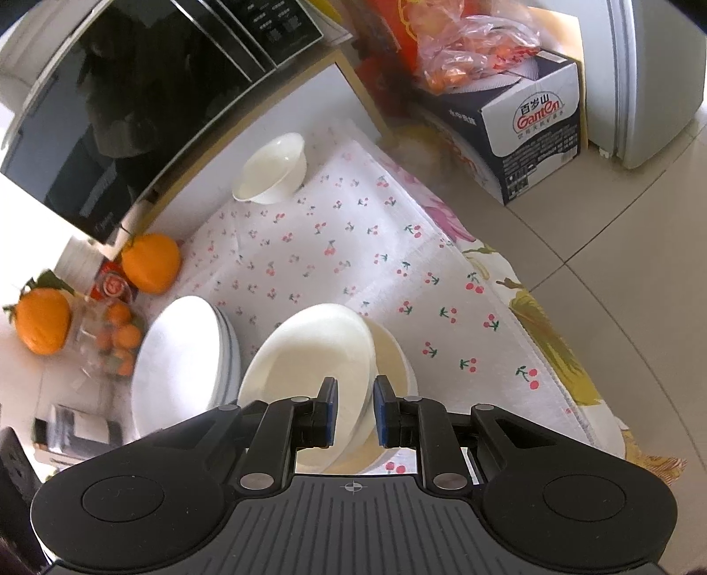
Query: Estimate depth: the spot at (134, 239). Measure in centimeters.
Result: The distance from the camera to the spot at (134, 239) is 39.5 centimeters.
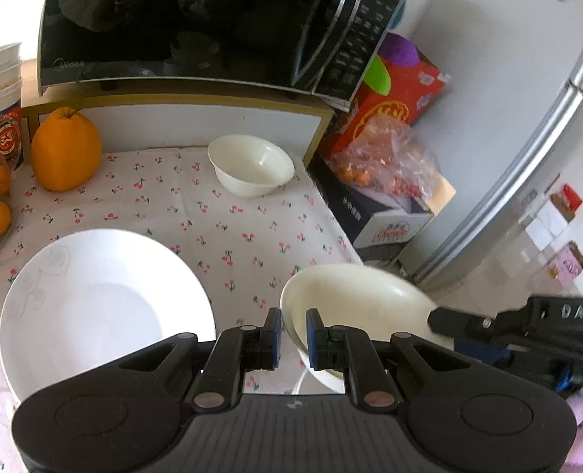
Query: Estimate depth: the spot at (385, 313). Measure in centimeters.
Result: The distance from the camera to the spot at (385, 313) is 18.5 centimeters.
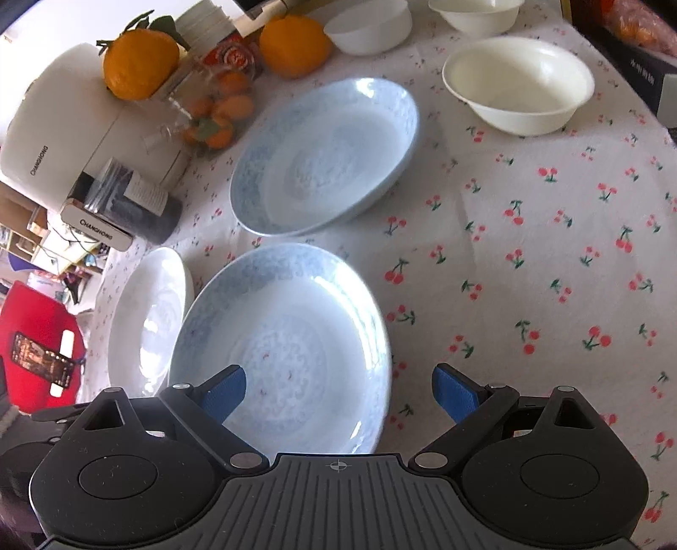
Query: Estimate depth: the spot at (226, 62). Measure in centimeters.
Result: The distance from the camera to the spot at (226, 62) is 33.2 centimeters.
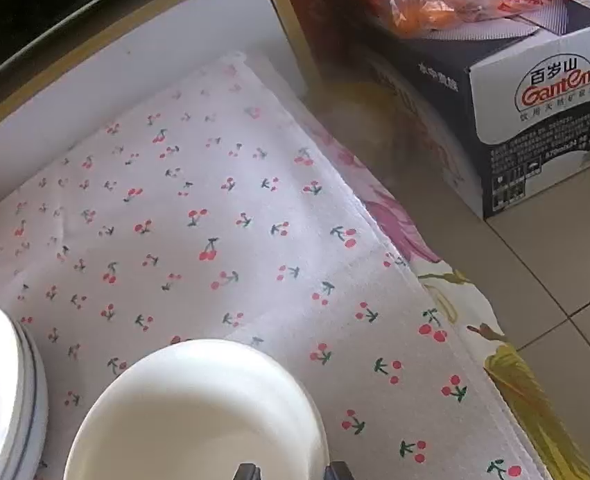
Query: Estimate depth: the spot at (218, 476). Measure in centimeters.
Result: The distance from the camera to the spot at (218, 476) is 17.3 centimeters.
